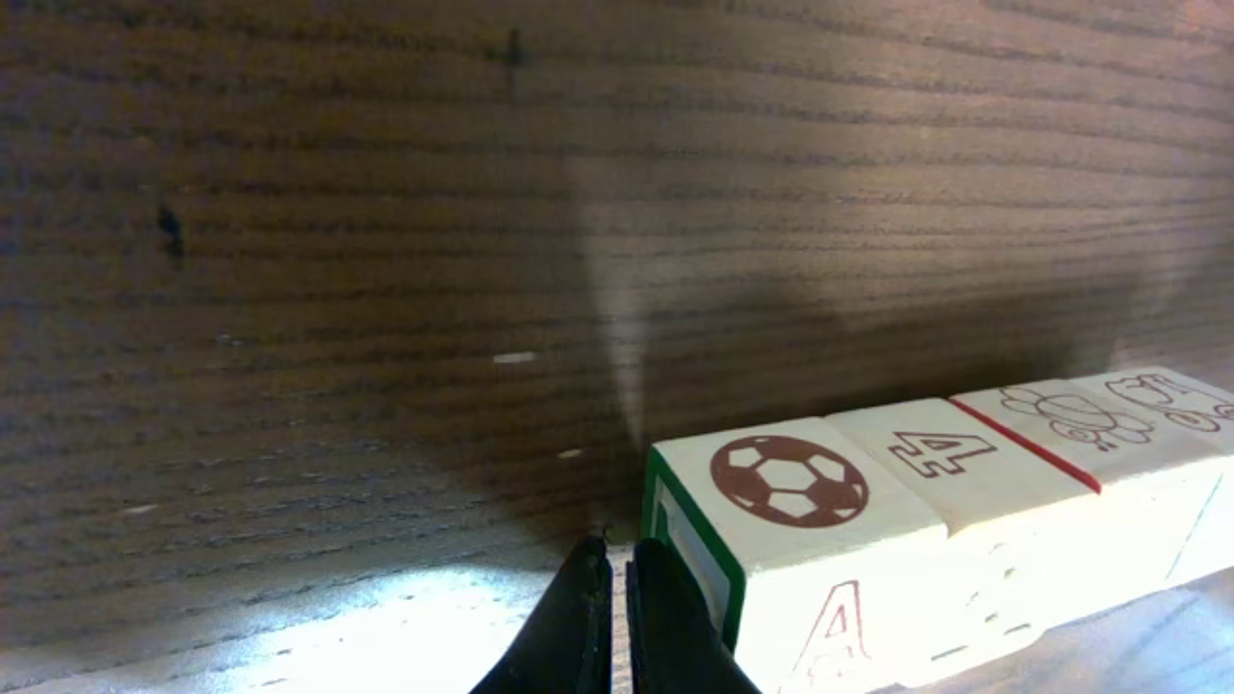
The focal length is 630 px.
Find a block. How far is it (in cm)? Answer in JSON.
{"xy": [806, 538], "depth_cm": 7.6}
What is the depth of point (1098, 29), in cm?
10.3
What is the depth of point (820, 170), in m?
0.090
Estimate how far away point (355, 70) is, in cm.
6.2
